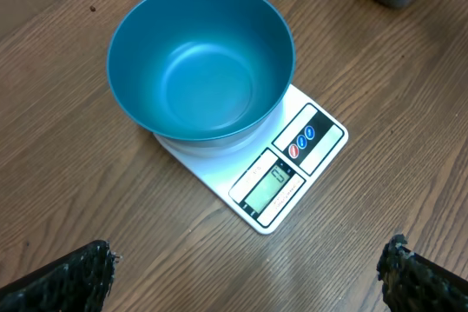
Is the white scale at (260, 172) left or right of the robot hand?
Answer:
right
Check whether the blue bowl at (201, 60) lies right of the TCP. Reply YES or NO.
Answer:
NO
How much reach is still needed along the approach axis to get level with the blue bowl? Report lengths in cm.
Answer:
26.3 cm
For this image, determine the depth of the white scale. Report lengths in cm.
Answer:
30.1 cm
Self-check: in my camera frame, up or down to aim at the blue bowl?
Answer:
up
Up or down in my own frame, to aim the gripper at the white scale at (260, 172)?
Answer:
down
